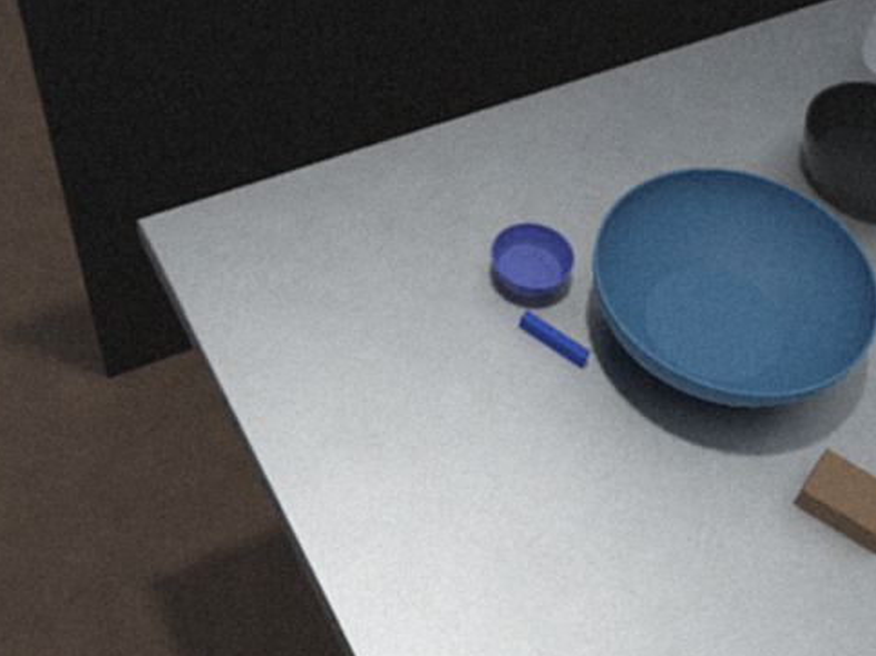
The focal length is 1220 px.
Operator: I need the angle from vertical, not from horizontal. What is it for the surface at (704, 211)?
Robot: about 41°
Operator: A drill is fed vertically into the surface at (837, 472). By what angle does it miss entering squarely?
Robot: about 0°
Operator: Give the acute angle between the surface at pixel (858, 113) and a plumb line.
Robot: about 23°
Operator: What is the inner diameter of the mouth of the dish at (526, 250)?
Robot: about 7.0 centimetres
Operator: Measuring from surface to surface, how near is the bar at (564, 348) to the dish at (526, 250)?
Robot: about 1.7 centimetres
